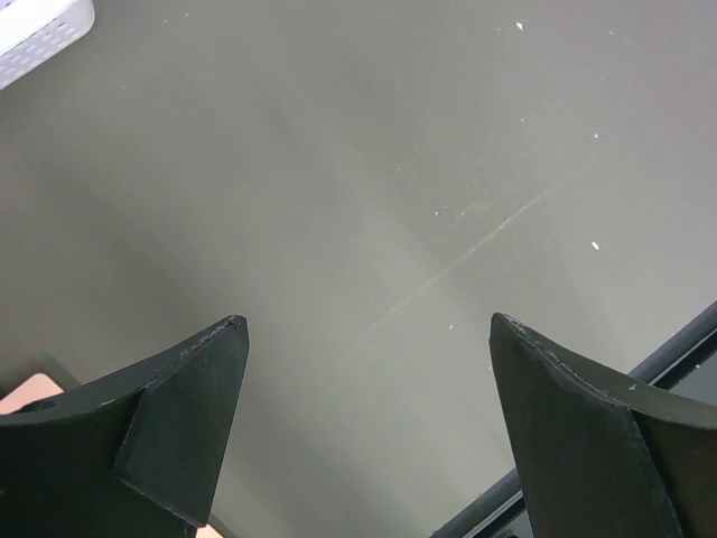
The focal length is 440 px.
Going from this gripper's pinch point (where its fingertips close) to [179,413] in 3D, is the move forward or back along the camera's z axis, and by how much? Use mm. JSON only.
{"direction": "back", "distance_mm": 52}

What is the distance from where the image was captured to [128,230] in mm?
311

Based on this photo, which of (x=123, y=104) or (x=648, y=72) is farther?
(x=648, y=72)

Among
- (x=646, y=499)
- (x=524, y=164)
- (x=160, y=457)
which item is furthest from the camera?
(x=524, y=164)

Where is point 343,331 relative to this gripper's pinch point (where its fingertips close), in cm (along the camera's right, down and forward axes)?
(-1.7, 2.9, 19.6)

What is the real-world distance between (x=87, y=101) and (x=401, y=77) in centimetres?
22.1

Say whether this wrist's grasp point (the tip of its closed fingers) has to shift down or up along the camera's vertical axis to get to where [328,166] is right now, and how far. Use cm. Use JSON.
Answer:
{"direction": "up", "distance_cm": 9.6}

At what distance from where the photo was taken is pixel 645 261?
1.245 ft

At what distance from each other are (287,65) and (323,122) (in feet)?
0.153

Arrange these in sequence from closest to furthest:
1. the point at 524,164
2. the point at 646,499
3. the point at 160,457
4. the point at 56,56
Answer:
the point at 646,499
the point at 160,457
the point at 56,56
the point at 524,164

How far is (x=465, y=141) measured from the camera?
1.115 feet

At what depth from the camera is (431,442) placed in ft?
1.216

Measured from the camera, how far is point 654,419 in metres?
0.063

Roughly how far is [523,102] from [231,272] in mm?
262

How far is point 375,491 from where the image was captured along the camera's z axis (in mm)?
368

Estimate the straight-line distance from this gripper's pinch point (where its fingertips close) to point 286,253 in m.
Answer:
0.193

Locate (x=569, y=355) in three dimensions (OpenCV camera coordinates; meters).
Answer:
(0.049, 0.021, 0.104)

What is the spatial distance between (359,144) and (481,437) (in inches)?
10.49

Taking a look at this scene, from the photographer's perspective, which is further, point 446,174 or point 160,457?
point 446,174

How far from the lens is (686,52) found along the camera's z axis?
0.358 meters

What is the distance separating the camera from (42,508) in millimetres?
61

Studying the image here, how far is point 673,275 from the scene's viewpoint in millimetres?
386

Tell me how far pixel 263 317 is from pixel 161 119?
0.159 m

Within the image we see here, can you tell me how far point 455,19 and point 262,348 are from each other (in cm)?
28.8

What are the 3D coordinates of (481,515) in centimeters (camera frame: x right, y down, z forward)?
(10.5, 22.0, 38.9)

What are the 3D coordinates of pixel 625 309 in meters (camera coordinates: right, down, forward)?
(0.231, 0.035, 0.383)

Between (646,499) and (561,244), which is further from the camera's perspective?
(561,244)
